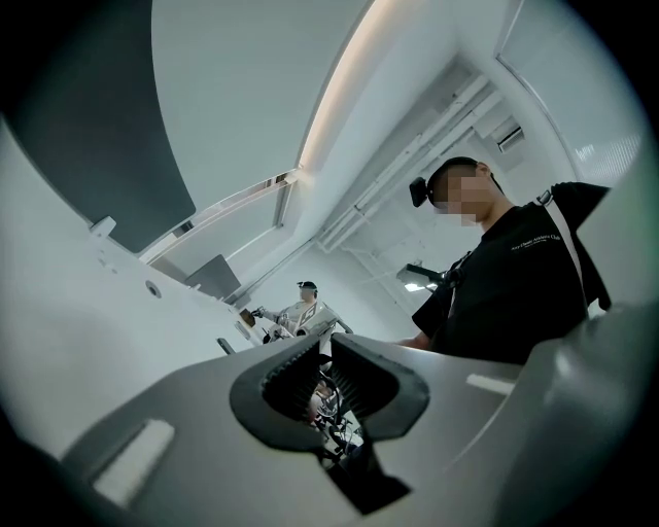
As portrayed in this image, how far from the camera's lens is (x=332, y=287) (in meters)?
3.02

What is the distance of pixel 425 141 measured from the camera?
115.0 centimetres

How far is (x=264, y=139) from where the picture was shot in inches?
22.64

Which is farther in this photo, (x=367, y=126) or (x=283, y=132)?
(x=367, y=126)

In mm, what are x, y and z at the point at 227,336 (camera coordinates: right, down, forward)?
(-511, 392, 662)

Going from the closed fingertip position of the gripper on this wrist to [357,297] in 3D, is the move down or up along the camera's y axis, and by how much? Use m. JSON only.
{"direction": "down", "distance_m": 0.756}

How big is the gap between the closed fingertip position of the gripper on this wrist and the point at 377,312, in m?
3.48

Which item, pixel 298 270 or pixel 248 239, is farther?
pixel 298 270

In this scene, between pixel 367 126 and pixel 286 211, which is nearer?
pixel 367 126

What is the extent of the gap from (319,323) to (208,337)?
1.650ft

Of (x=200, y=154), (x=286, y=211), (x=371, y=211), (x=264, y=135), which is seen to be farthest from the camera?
(x=371, y=211)

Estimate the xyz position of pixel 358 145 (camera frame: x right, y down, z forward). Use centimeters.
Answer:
(24.8, -90.2, 105.3)

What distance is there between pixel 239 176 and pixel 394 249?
2641 millimetres

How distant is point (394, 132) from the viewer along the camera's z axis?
1318 mm

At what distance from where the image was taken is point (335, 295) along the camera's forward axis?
2.98m

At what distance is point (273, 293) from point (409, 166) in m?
2.68

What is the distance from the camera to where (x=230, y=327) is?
2.728 ft

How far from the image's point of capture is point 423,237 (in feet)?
7.14

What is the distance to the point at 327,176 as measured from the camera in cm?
114.2

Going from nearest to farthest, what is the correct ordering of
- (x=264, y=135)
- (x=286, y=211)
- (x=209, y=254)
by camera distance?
1. (x=264, y=135)
2. (x=209, y=254)
3. (x=286, y=211)

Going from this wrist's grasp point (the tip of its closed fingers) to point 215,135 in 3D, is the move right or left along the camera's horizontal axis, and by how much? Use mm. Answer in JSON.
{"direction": "left", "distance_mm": 399}

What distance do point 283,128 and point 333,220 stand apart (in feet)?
7.39

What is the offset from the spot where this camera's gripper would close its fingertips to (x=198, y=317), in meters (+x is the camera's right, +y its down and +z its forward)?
(-0.537, 0.186, 0.395)

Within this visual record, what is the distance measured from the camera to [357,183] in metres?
2.04

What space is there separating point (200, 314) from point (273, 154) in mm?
864

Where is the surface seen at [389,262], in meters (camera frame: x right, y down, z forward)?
(1.249, 0.072, 2.983)

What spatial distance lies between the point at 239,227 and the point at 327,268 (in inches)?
85.59
